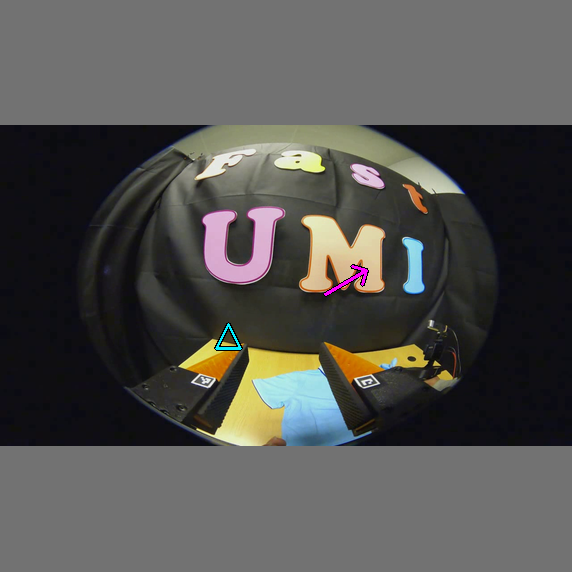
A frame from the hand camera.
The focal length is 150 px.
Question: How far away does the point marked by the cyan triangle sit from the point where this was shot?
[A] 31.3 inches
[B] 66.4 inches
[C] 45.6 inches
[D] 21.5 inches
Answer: D

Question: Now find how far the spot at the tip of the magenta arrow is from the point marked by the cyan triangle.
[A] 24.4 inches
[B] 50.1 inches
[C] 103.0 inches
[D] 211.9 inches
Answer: A

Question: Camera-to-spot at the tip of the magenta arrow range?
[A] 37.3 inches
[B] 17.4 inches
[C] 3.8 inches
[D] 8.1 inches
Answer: B

